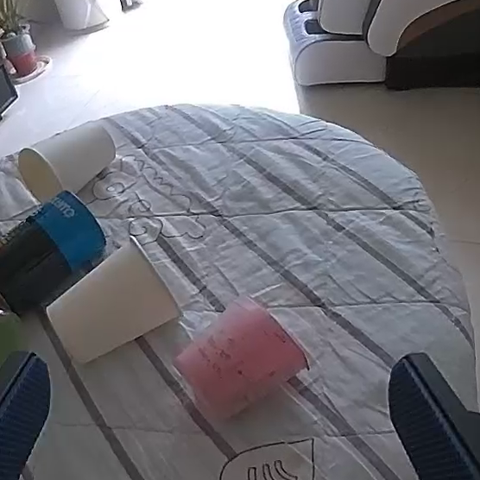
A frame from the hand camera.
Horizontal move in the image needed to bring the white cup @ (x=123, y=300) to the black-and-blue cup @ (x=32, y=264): left.
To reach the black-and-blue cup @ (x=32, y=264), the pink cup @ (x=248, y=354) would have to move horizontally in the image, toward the left.
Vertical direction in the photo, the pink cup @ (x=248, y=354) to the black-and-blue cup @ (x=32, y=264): up.
